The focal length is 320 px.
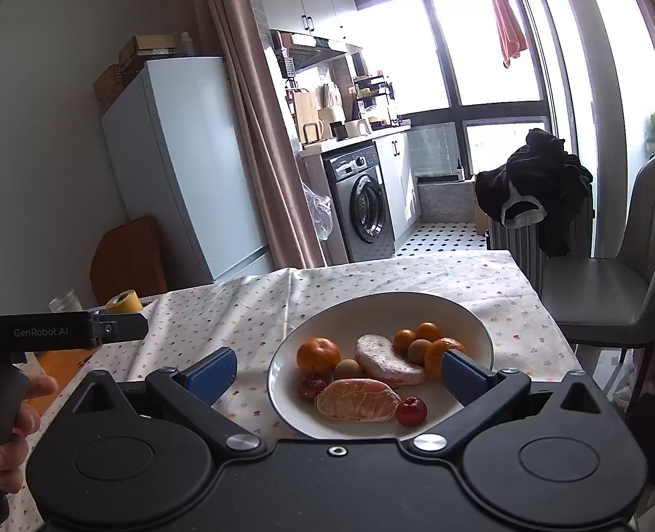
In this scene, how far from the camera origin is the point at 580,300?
704mm

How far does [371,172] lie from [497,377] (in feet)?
6.727

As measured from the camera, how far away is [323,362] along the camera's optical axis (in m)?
0.290

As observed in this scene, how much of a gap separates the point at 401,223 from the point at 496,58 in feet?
5.338

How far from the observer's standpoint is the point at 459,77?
2144 mm

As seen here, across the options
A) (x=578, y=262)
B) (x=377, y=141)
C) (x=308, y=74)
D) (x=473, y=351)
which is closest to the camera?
(x=473, y=351)

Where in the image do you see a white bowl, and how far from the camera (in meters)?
[465,311], 0.294 meters

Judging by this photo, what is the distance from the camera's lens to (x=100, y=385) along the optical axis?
0.069m

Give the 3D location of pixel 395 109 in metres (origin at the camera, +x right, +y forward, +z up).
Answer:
(0.587, 2.508, 1.368)

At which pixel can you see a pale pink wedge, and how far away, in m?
(388,364), 0.276 m

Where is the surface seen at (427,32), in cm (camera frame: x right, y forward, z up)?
(82.9, 208.2, 200.1)

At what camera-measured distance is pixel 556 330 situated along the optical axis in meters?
0.272

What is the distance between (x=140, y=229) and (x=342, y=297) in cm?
104.2

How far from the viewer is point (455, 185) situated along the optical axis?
2.486 metres

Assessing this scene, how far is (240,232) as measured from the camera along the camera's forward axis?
1232mm

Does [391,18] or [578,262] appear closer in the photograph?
[578,262]

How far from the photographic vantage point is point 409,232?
2548mm

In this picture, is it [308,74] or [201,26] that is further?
[308,74]

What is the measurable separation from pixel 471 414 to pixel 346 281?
445 mm

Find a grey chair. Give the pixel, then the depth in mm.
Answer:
[606, 291], 681 mm
